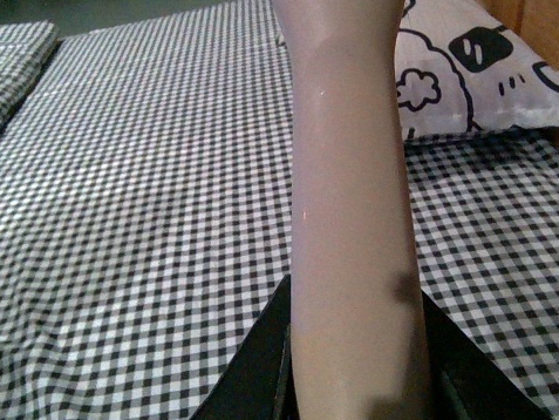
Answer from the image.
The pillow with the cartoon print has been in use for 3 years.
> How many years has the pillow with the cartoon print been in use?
3 years
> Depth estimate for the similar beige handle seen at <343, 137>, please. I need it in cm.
About 9.1 centimeters.
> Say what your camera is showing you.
A long, smooth beige object is held close to the camera by dark gripper fingers, above a bed with a checked sheet and a cartoon-print pillow.
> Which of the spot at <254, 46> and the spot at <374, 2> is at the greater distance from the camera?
The spot at <254, 46> is more distant.
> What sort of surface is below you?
It's a bed covered with a black and white checked sheet.
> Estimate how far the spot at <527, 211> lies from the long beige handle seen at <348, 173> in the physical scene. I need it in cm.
The distance is about 58.9 centimeters.
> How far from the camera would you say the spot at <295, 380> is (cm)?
It's roughly 8.0 centimeters from the lens.
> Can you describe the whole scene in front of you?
A long, smooth, pale beige object runs up the view from between dark gripper fingers at the bottom. Behind it is a bed with a black and white checked sheet. A light pillow with a black cartoon print lies at the upper right.
